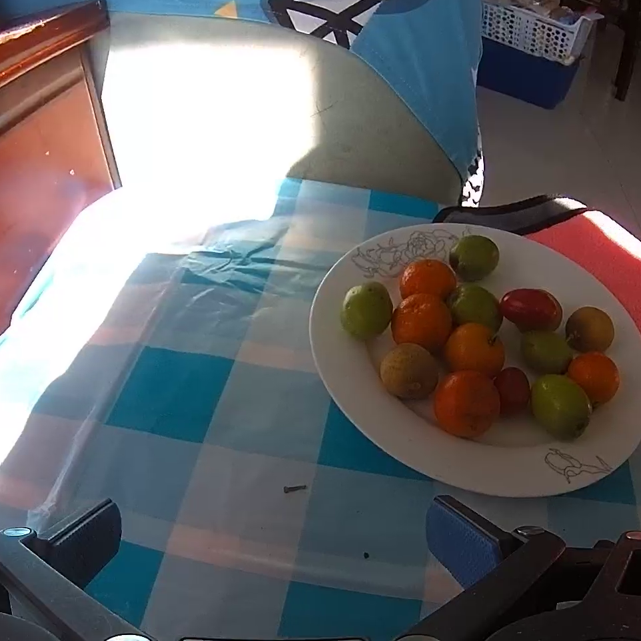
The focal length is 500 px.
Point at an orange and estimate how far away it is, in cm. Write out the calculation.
Pixel: (468, 398)
Endpoints: (466, 370), (466, 438)
Apparent span = 438 - 370 = 68 px
True span ≈ 3.1 cm
Depth = focal length · true span / apparent span = 500 · 3.1 / 68 = 22.8 cm
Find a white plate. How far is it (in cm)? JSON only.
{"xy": [516, 458], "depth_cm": 21.0}
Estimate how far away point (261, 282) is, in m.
0.315
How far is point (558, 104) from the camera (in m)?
1.356
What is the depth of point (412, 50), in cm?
28.2
